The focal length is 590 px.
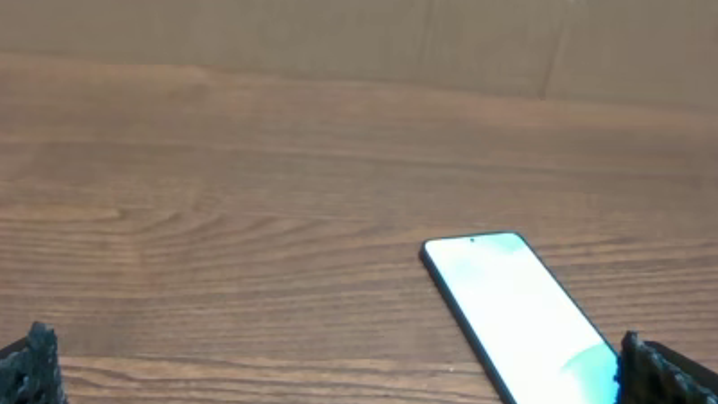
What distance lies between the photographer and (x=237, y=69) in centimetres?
60.7

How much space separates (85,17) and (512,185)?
0.445 m

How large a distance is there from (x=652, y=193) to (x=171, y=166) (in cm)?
39.8

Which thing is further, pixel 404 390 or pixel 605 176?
pixel 605 176

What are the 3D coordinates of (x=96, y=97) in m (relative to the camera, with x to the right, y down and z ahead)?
(-0.237, -0.094, 0.513)

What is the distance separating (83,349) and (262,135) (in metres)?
0.247

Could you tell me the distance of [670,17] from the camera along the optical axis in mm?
620

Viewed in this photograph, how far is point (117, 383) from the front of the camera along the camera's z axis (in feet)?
0.925

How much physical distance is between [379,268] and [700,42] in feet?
1.638

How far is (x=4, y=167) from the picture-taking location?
1.338 feet

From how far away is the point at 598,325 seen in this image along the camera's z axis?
36.0cm

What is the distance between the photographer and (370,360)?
31.5cm

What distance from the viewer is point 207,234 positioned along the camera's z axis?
0.381 metres

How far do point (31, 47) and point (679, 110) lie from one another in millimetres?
712

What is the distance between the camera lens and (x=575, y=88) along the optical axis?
0.656 meters

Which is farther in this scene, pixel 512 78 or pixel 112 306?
pixel 512 78

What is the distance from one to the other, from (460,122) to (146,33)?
1.086ft

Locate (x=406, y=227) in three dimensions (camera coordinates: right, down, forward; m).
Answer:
(0.033, 0.017, 0.416)

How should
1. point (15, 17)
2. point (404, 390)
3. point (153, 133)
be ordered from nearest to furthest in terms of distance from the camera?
point (404, 390) → point (153, 133) → point (15, 17)

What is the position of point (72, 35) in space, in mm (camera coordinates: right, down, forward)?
(-293, -171, 575)

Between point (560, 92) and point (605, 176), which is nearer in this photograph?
point (605, 176)

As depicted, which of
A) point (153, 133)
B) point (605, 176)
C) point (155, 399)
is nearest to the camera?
point (155, 399)

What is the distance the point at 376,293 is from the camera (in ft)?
1.170
